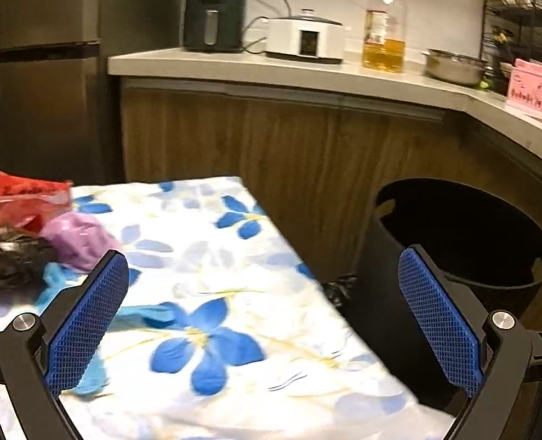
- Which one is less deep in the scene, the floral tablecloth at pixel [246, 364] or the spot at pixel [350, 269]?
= floral tablecloth at pixel [246, 364]
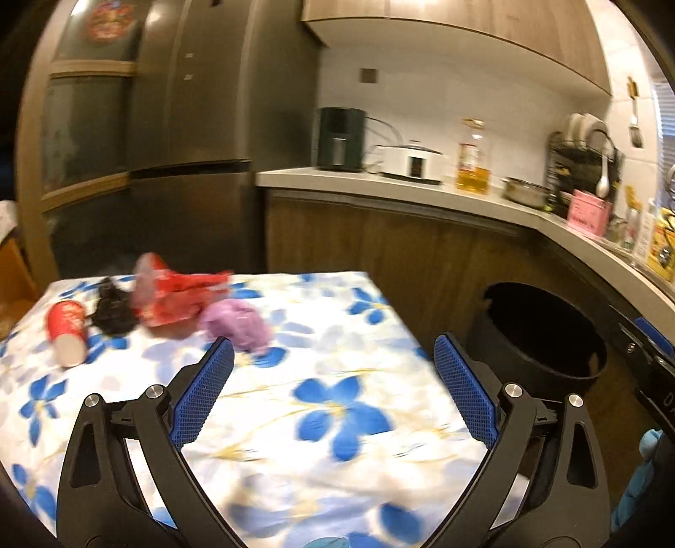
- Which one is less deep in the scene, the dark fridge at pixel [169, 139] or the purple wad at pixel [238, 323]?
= purple wad
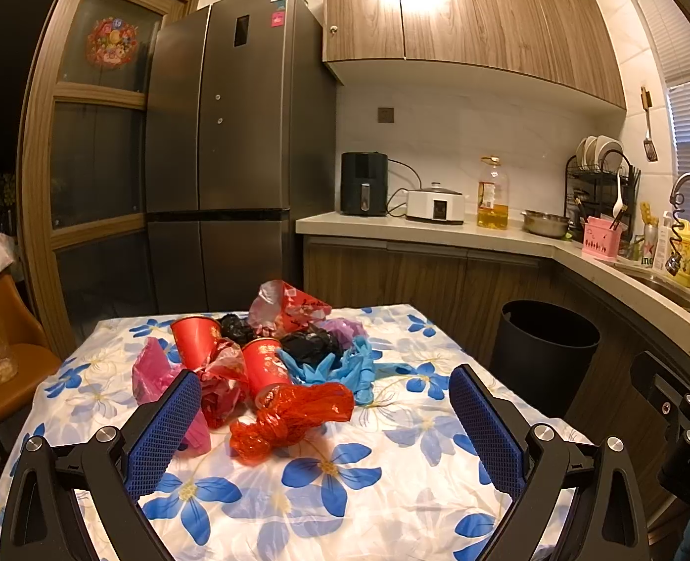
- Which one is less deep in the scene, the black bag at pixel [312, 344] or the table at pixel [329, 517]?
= table
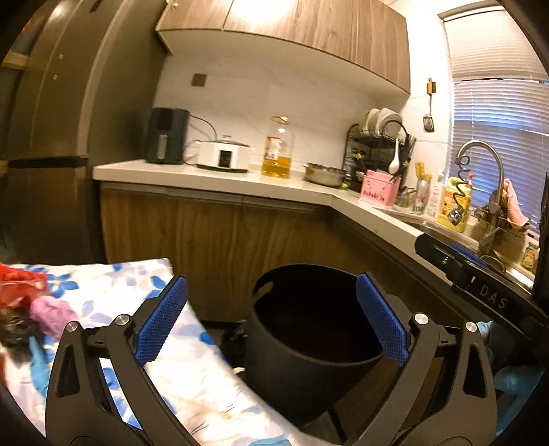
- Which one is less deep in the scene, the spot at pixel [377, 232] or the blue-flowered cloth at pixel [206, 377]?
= blue-flowered cloth at pixel [206, 377]
